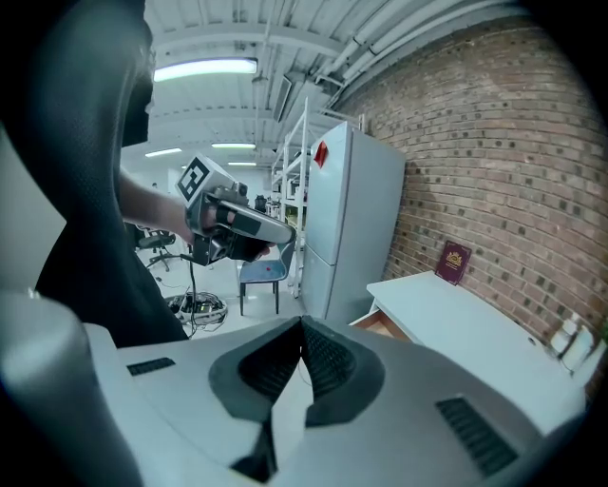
Q: Hey, which is nearer the camera, the point at [371, 146] or the point at [180, 157]?
A: The point at [371, 146].
Q: Depth of the point at [355, 292] from the viewer (m)?
A: About 1.08 meters.
Q: Which sits closer to the camera, the point at [256, 153] or the point at [393, 127], in this frame?
A: The point at [393, 127].
Q: Using depth, how far is the point at [294, 214] from the point at [256, 153] (m)?
A: About 3.40 meters.
Q: Estimate depth: the point at [294, 214]. (Unit: m)
A: About 1.99 meters.
Q: Quick one: depth of the point at [251, 272] (m)?
A: About 1.23 meters.
Q: For the log: distance between the point at [371, 146] and the point at [355, 292] (m)?
A: About 1.03 meters.
